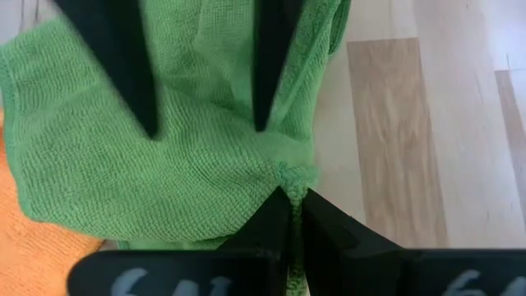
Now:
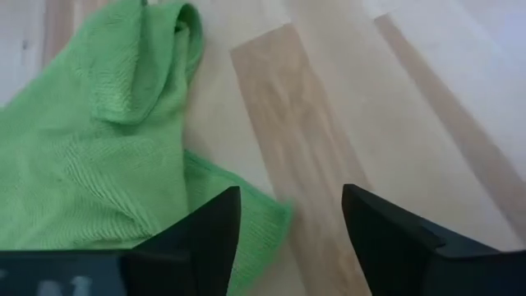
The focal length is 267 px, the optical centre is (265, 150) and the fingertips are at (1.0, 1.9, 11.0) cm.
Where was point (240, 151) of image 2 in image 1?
[340, 158]
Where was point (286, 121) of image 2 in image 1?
[390, 145]
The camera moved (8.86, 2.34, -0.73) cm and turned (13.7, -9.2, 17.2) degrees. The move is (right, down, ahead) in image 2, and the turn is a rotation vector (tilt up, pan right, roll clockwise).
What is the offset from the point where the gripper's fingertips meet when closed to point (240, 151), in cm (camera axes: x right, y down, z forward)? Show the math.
Match in image 1: (340, 158)
Lens distortion: small
With the camera's turn undone = (340, 158) rotated by (-13.7, 9.2, -17.2) degrees = (400, 193)
Parallax in x = 400 - 240 = 160 px
Pixels from centre = 400 - 265 = 135 px
Depth = (focal length · move right - pixels from centre · move ahead) / parallax = (267 · 8.86 - 135 · (-0.73)) / 160 = (2365.62 - (-98.55)) / 160 = 2464.17 / 160 = 15.4 cm
Right of the camera = (x - centre x) · depth / focal length = (240 - 265) · 15.4 / 267 = -1.4 cm
Down from the camera = (y - centre y) · depth / focal length = (151 - 150) · 15.4 / 267 = 0.1 cm
From the fingertips = (right, down, depth) - fingertips = (-1.4, 0.1, 15.4) - (1.0, 1.9, 11.0) = (-2.4, -1.8, 4.4) cm
Between the fingers? no
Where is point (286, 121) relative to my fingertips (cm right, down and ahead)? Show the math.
Match in image 1: (390, 145)
Lens distortion: small
With the camera's turn undone = (390, 145) rotated by (-13.7, 9.2, -17.2) degrees = (450, 163)
Parallax in x = 450 - 286 = 164 px
Pixels from centre = 450 - 265 = 185 px
Depth = (focal length · move right - pixels from centre · move ahead) / parallax = (267 · 8.86 - 185 · (-0.73)) / 164 = (2365.62 - (-135.05)) / 164 = 2500.67 / 164 = 15.2 cm
Right of the camera = (x - centre x) · depth / focal length = (286 - 265) · 15.2 / 267 = 1.2 cm
Down from the camera = (y - centre y) · depth / focal length = (121 - 150) · 15.2 / 267 = -1.7 cm
From the fingertips = (right, down, depth) - fingertips = (1.2, -1.7, 15.2) - (1.0, 1.9, 11.0) = (0.2, -3.6, 4.2) cm
Between the fingers? no
